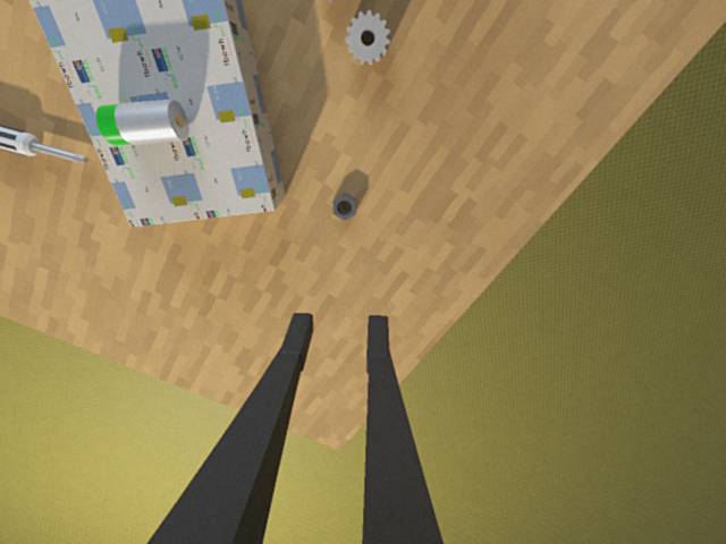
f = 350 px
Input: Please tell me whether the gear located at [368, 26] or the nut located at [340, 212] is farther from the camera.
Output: The nut.
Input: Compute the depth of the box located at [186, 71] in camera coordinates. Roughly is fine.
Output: ~0.30 m.
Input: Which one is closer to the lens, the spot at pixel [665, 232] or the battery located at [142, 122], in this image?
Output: The battery located at [142, 122].
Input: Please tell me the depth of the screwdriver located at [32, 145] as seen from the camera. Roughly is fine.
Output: ~0.36 m.
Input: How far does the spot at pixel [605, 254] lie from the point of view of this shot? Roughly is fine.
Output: ~1.23 m.
